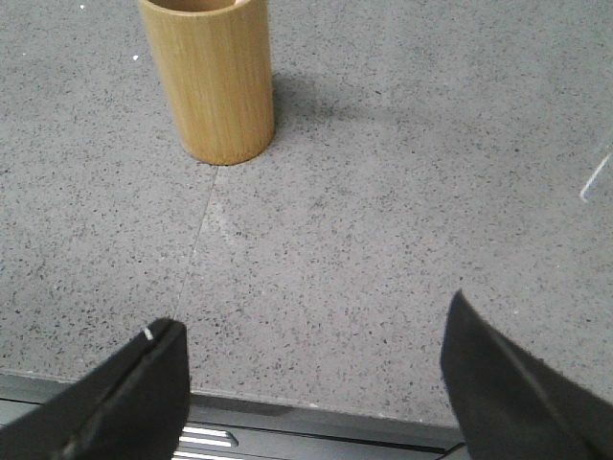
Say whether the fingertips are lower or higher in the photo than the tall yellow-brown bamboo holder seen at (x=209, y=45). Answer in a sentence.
In the photo, the fingertips appear lower than the tall yellow-brown bamboo holder seen at (x=209, y=45).
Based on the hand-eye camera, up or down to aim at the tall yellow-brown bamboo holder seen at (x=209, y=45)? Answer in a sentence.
To line up on the tall yellow-brown bamboo holder seen at (x=209, y=45), the camera view shows the gripper should go up.
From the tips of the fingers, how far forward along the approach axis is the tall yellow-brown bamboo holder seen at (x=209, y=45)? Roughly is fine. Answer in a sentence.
The remaining forward travel before the fingers are even with the tall yellow-brown bamboo holder seen at (x=209, y=45) is 204 millimetres.
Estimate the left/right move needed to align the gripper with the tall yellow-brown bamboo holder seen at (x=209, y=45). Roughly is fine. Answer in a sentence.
In the left-right direction, the tall yellow-brown bamboo holder seen at (x=209, y=45) is displaced from the claw by 61 millimetres to the left.
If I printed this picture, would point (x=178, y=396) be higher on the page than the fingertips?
No.
